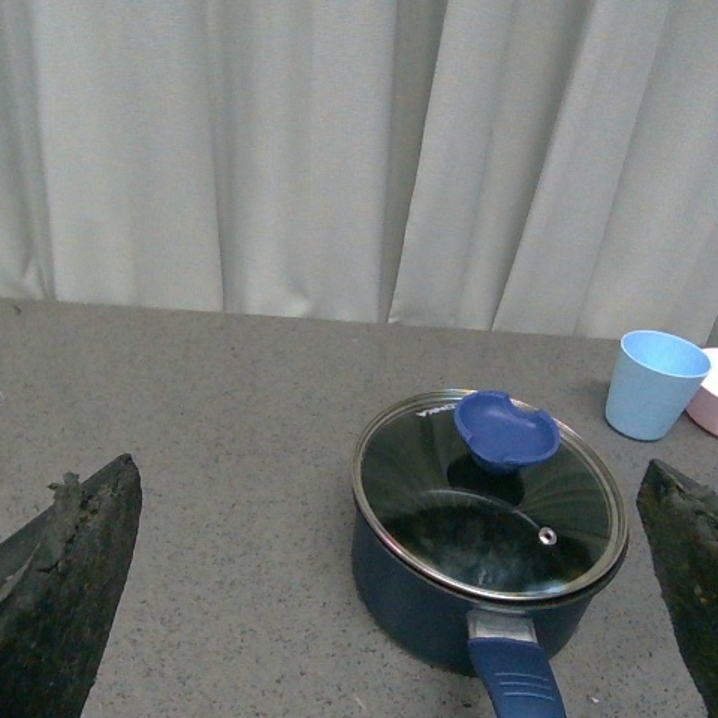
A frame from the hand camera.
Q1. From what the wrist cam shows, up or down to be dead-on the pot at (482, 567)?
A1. down

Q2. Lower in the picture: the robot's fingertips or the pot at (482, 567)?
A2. the pot at (482, 567)

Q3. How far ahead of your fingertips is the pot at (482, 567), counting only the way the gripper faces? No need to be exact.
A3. 0.14 m

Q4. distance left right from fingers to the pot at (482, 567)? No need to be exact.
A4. right 0.07 m

